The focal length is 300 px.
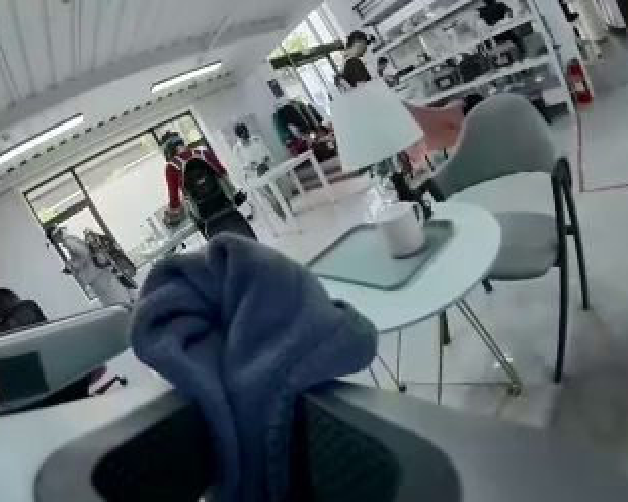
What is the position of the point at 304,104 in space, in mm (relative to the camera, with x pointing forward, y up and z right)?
(4740, 2412, -84)

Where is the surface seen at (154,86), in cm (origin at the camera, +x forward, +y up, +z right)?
(314.6, 208.3, -192.7)

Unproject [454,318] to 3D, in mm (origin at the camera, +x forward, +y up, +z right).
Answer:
(1358, -303, 630)

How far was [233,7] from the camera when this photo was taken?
2.971 metres

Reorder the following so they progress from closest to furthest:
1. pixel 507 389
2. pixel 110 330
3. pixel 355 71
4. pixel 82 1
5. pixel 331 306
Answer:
pixel 331 306 → pixel 110 330 → pixel 507 389 → pixel 82 1 → pixel 355 71

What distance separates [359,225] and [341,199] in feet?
9.914

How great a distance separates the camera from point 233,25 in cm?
344.3

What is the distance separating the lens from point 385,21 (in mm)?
3355

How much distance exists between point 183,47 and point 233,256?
428.9 centimetres

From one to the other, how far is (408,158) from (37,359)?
337.1 centimetres

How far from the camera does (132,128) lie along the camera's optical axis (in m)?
3.933

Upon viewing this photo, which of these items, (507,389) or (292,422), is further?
(507,389)

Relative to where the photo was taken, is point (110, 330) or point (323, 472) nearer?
point (323, 472)

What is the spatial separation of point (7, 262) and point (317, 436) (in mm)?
5141

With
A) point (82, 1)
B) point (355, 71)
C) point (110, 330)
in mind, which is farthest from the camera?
point (355, 71)

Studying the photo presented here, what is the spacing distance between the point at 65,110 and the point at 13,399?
4.211m

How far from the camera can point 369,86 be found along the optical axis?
62.7 cm

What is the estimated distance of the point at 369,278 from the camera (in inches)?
25.38

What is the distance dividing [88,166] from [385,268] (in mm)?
4782

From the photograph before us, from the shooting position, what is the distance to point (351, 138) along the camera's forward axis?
67.5 centimetres

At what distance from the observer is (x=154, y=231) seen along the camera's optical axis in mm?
2186

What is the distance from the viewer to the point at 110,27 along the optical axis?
6.641 feet
